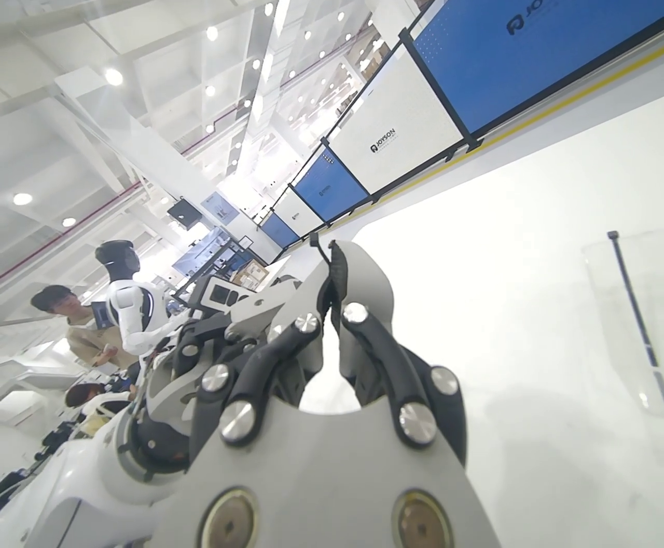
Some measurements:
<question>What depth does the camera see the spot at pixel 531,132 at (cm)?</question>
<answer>The distance from the camera to the spot at pixel 531,132 is 157.1 centimetres.</answer>
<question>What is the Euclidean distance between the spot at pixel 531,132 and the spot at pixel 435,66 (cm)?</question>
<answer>The straight-line distance between the spot at pixel 531,132 and the spot at pixel 435,66 is 84.4 centimetres.</answer>
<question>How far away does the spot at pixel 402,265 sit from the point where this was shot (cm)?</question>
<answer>The spot at pixel 402,265 lies at roughly 40.6 centimetres from the camera.</answer>
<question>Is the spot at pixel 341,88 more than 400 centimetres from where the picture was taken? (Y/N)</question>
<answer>Y</answer>
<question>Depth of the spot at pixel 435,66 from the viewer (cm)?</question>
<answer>The depth of the spot at pixel 435,66 is 173.4 centimetres.</answer>
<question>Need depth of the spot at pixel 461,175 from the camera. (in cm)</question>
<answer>Relative to the camera, the spot at pixel 461,175 sits at a depth of 186.8 centimetres.</answer>
